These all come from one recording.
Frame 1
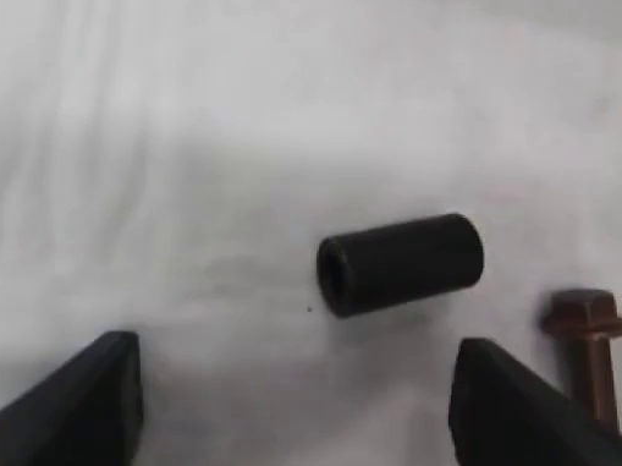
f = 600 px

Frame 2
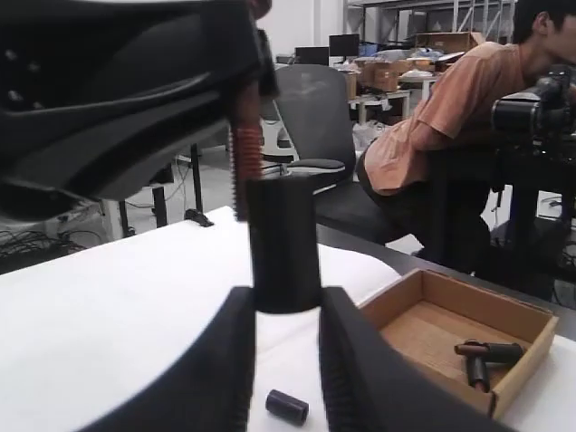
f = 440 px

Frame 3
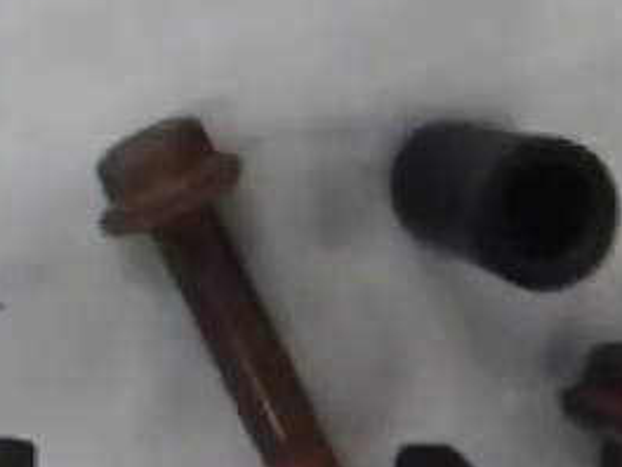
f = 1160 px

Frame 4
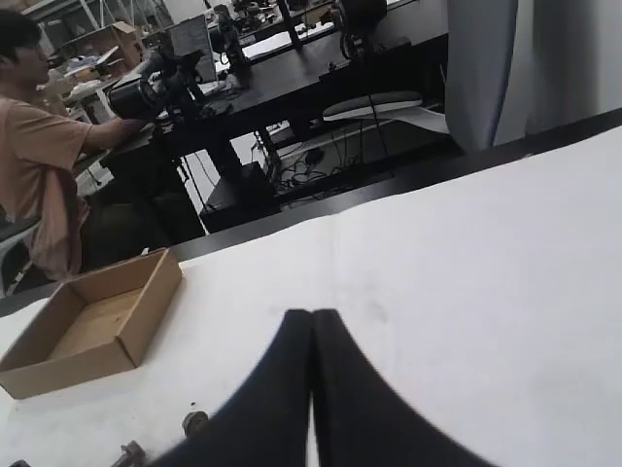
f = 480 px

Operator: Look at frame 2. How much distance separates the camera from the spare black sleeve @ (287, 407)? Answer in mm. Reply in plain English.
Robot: Approximately 382 mm.
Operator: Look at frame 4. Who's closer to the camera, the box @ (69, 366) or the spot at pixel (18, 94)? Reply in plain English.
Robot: I'd say the box @ (69, 366).
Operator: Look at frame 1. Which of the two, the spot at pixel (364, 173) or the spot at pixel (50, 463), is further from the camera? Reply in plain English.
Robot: The spot at pixel (364, 173), by depth.
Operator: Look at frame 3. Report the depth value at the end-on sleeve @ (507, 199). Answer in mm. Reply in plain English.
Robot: The end-on sleeve @ (507, 199) sits about 148 mm away.
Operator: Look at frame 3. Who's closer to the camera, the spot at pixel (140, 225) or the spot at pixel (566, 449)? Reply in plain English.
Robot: The nearer one is the spot at pixel (140, 225).
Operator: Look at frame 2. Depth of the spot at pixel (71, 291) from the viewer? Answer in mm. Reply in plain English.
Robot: Somewhere near 600 mm.
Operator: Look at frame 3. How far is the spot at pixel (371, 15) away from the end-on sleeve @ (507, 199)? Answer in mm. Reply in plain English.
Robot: Around 37 mm.
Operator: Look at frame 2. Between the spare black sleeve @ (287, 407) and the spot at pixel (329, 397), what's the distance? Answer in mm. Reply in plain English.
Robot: roughly 302 mm
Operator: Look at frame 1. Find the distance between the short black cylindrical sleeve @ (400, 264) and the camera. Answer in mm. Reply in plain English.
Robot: Approximately 118 mm.
